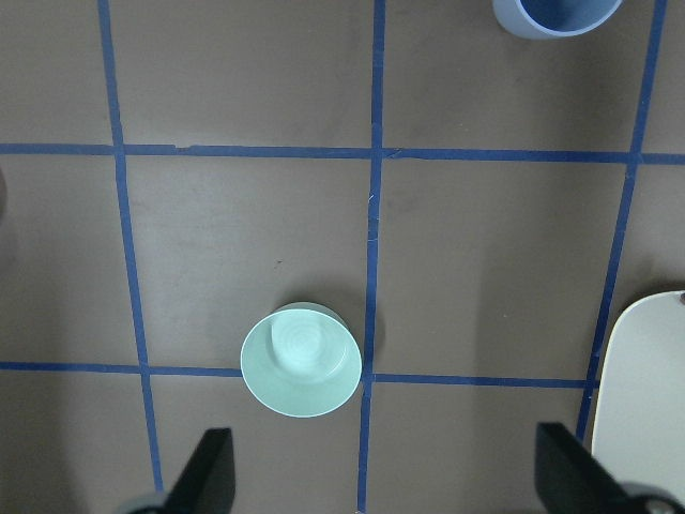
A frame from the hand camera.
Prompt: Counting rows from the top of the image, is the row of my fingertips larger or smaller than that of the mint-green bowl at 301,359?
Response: The row number is larger for the fingertips.

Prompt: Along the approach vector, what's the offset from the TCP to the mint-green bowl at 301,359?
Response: The mint-green bowl is 36.2 cm ahead.

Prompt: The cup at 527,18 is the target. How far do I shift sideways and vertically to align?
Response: Adjust 10.8 cm right and 19.9 cm up.

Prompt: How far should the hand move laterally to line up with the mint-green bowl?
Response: From here, 6.1 cm left.

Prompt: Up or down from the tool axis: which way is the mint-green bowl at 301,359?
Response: It's down.

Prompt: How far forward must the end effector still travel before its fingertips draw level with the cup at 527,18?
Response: I'd say 19.4 cm.

